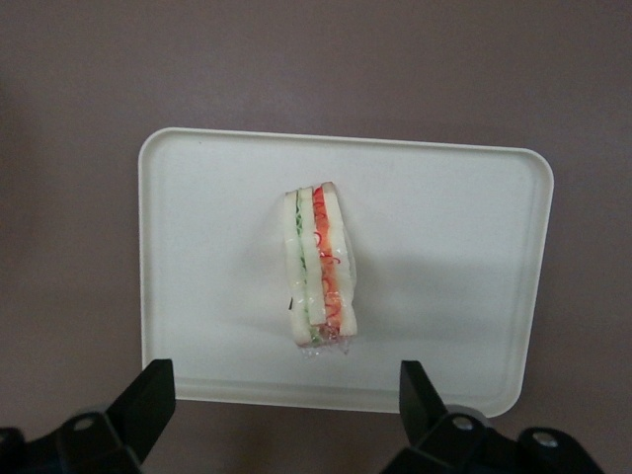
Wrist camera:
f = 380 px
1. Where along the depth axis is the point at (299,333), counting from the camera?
About 28.8 cm.
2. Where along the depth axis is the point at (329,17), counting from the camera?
About 33.3 cm.
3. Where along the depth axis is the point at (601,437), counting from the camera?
About 39.1 cm.
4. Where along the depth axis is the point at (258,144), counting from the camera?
About 35.0 cm.
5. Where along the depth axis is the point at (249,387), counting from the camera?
About 38.9 cm.
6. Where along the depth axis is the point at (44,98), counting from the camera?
About 35.0 cm.
